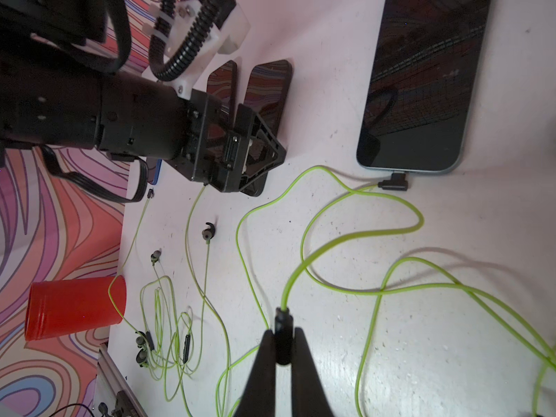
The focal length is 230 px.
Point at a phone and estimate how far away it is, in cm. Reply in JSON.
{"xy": [430, 32], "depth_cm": 16.8}
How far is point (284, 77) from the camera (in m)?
0.264
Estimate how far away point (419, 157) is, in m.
0.164
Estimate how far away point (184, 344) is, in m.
0.354
